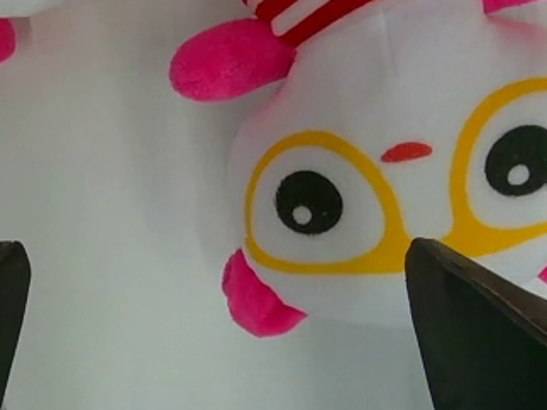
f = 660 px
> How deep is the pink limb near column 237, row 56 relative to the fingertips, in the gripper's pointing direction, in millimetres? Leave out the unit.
80
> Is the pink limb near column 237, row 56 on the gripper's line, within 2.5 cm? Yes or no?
yes
